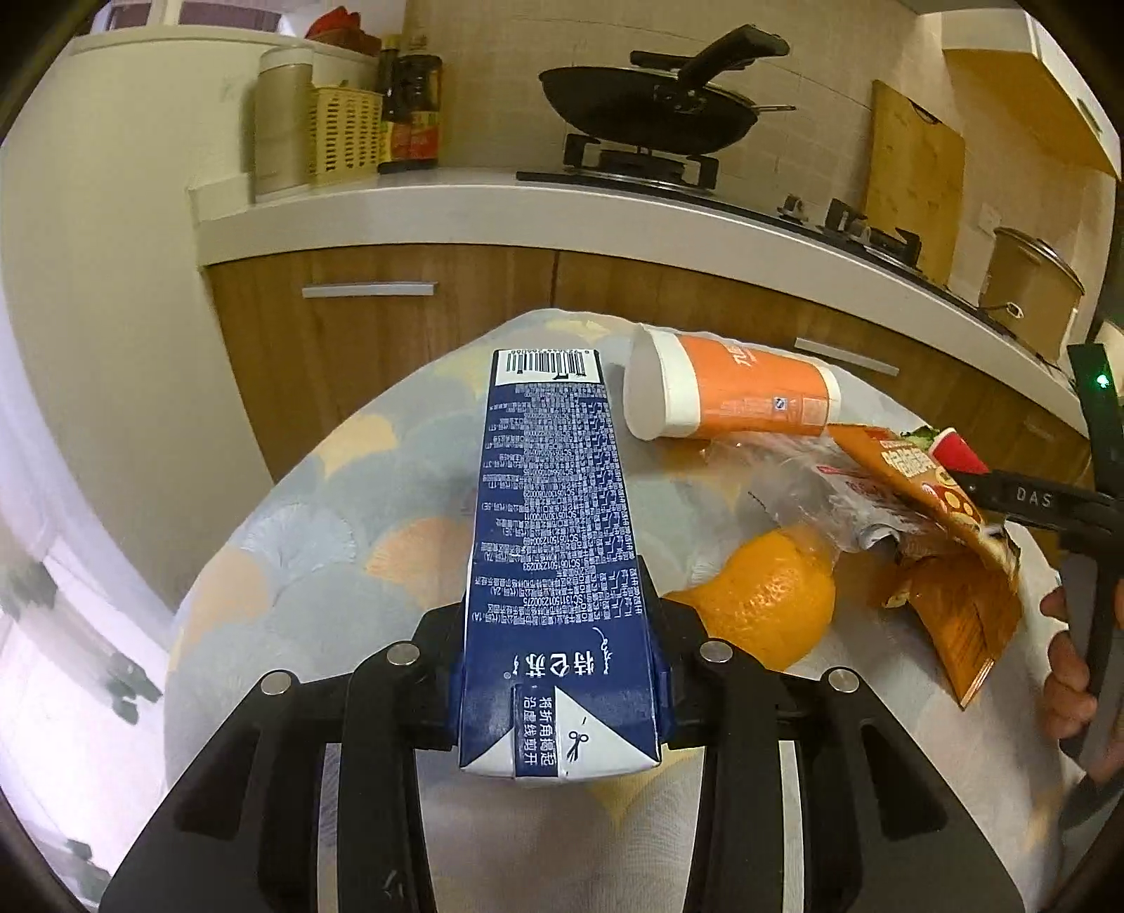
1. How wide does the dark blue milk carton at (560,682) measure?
Roughly 3.6 centimeters.
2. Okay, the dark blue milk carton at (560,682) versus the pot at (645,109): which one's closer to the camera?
Should be the dark blue milk carton.
